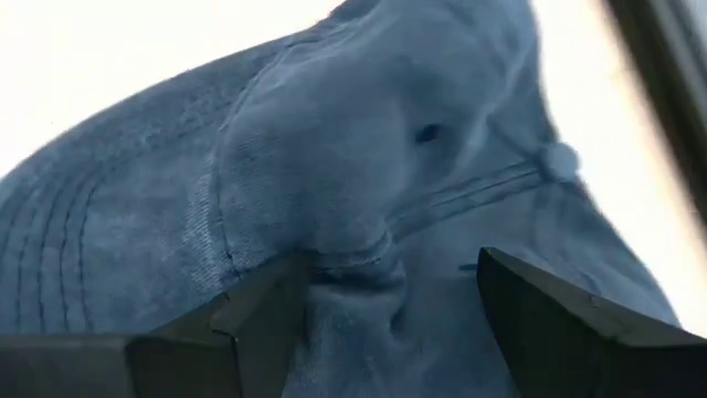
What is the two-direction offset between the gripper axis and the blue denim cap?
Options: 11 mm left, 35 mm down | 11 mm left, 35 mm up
11 mm left, 35 mm up
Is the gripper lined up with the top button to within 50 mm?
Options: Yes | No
No
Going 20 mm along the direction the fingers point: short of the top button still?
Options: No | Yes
Yes
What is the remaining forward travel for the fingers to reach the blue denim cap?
8 mm
